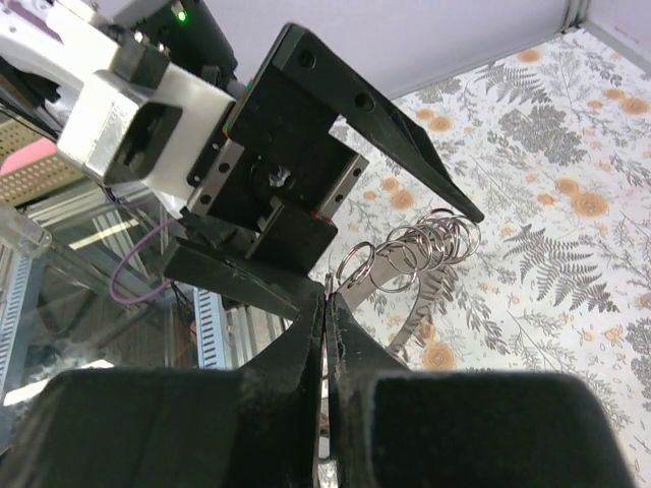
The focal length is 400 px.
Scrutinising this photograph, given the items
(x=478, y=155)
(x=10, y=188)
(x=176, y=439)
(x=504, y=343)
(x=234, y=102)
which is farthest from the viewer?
(x=10, y=188)

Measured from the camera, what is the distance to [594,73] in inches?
27.21

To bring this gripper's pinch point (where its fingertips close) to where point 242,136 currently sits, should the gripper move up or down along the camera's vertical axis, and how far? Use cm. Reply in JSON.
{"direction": "up", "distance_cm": 7.2}

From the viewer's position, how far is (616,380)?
1.431 ft

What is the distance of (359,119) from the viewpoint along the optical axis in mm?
185

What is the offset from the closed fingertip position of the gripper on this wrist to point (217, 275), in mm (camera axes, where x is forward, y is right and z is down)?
(58, -58, -5)

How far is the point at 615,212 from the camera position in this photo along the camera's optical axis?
0.542 meters

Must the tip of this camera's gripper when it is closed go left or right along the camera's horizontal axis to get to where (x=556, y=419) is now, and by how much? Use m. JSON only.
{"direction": "right", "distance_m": 0.019}

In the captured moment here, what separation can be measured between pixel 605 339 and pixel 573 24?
683 mm

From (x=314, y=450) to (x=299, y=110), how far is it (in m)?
0.170

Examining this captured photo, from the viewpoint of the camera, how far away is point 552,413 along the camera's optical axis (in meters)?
0.032

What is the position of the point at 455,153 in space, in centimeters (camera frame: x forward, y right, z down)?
(66.8, 21.2, -16.1)

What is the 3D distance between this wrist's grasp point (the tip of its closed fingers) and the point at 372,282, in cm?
2.9

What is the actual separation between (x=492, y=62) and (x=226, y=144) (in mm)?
750

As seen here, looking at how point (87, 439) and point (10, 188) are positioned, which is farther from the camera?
point (10, 188)

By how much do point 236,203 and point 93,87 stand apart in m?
0.088

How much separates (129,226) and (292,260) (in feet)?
2.090

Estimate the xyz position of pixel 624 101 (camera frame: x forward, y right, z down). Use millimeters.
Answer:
(643, 482, -241)

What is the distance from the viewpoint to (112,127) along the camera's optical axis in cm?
15.3

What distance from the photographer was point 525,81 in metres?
0.720

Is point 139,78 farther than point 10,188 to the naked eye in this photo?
No

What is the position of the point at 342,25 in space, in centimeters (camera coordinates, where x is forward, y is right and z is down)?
(71.7, 2.4, -40.4)

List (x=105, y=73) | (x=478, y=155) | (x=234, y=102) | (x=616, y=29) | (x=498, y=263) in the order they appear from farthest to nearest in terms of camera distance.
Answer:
(x=616, y=29)
(x=478, y=155)
(x=498, y=263)
(x=234, y=102)
(x=105, y=73)

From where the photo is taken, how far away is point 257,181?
0.221 meters

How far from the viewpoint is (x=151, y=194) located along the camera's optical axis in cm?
81.0

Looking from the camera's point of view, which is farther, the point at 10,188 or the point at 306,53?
the point at 10,188

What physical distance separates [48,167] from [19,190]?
100mm
